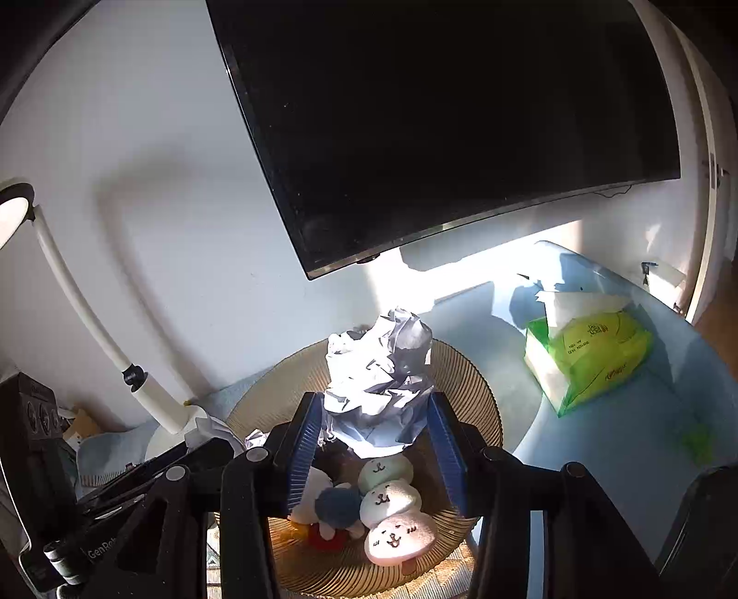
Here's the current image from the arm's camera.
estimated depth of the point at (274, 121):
181 millimetres
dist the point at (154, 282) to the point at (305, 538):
365 millimetres
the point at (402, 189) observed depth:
239 millimetres
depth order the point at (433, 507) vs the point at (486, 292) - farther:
the point at (486, 292)
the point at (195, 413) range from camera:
374 millimetres
